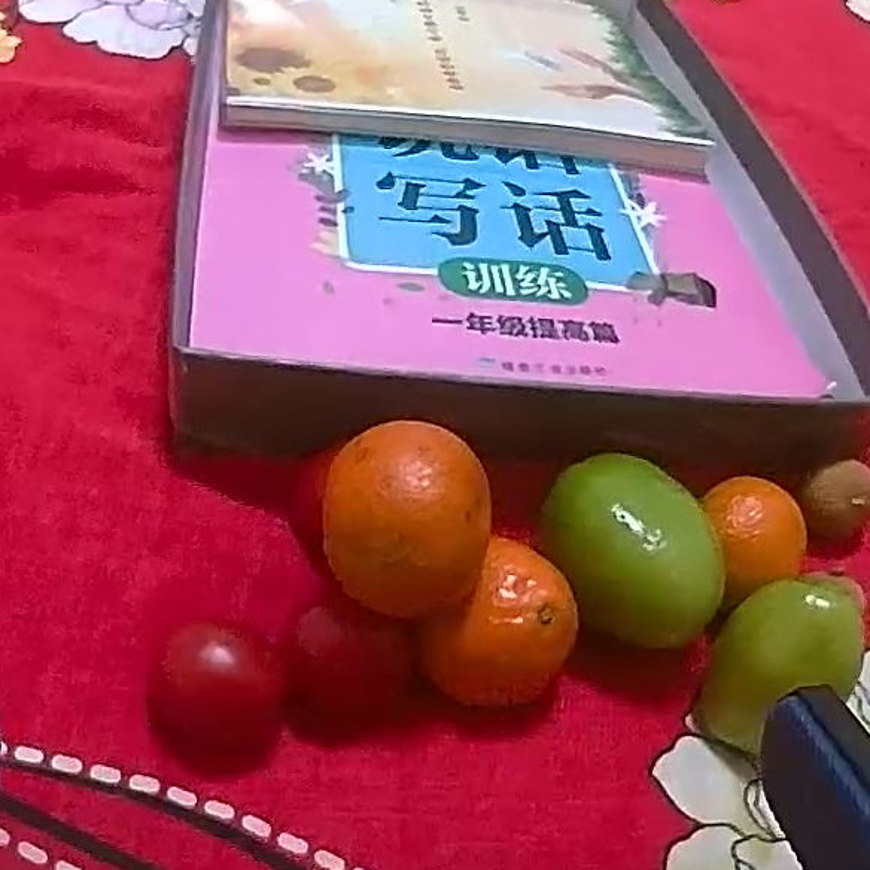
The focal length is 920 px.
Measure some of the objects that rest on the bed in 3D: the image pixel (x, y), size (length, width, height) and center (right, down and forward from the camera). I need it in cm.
green mango: [639, 556]; [5.0, 3.4, 2.6]; [4.8, 3.3, 22.9] cm

